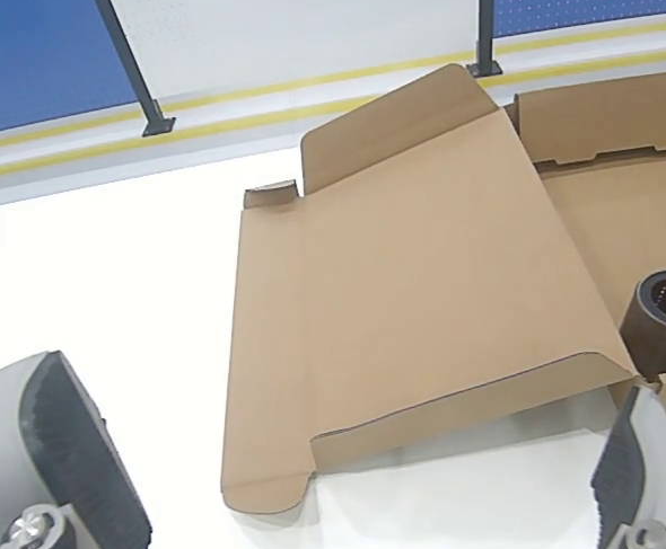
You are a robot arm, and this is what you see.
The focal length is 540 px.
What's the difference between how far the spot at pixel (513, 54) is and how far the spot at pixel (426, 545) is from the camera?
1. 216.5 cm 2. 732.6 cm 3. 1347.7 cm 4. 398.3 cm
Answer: 1. 216.5 cm
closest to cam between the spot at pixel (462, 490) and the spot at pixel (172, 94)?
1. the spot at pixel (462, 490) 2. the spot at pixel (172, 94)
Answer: 1. the spot at pixel (462, 490)
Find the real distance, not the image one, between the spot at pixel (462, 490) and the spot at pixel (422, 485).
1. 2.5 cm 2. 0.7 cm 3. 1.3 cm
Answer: 1. 2.5 cm
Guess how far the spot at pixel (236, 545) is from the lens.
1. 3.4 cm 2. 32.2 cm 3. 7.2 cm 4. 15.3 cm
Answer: 2. 32.2 cm
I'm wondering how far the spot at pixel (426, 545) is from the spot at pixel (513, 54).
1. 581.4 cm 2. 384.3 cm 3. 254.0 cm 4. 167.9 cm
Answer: 3. 254.0 cm
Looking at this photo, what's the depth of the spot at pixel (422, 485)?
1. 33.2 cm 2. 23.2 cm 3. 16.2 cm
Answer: 1. 33.2 cm
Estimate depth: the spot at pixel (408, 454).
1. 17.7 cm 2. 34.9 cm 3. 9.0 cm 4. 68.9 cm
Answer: 2. 34.9 cm
